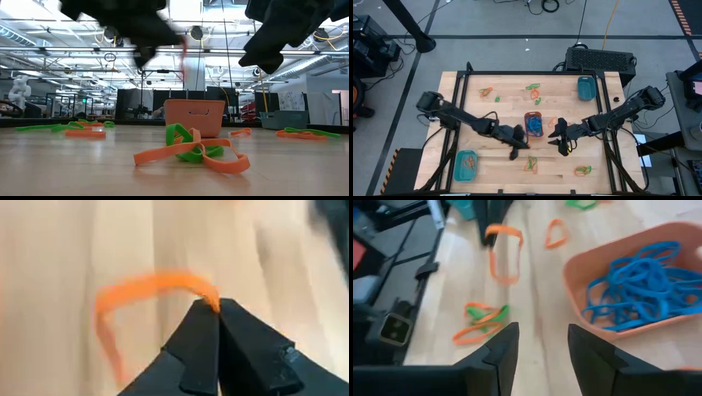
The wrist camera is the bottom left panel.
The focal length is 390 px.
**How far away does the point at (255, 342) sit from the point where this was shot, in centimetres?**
The depth is 7.9 centimetres.

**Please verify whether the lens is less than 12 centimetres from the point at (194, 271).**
No.

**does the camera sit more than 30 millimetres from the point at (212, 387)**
Yes.

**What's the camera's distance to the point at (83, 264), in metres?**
That's 0.261 metres.

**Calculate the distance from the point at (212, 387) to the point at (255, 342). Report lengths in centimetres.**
Roughly 2.0 centimetres in a straight line.

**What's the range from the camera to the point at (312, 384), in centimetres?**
6.3 centimetres, roughly.

